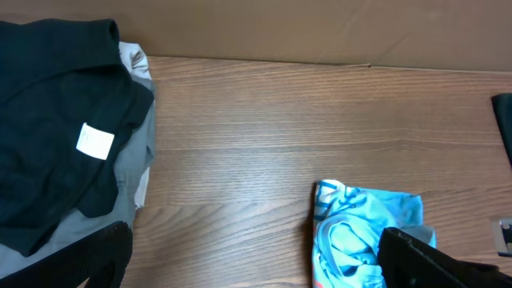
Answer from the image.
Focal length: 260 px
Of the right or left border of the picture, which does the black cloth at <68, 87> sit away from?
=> right
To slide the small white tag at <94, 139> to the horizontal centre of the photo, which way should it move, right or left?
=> right
